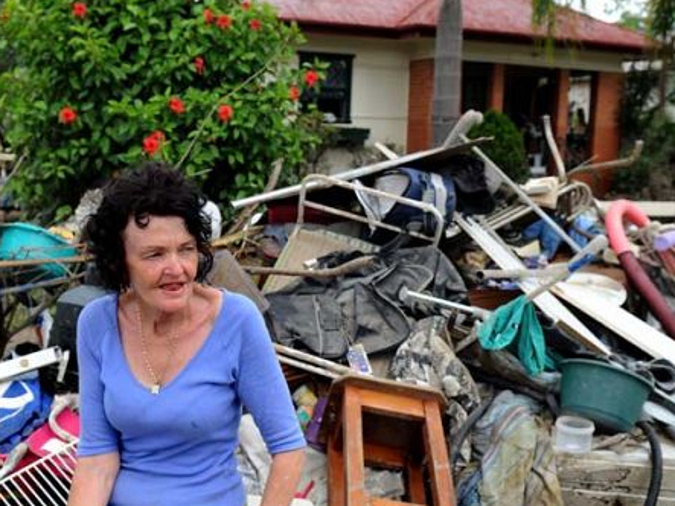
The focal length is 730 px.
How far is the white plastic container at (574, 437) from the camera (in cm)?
344.7
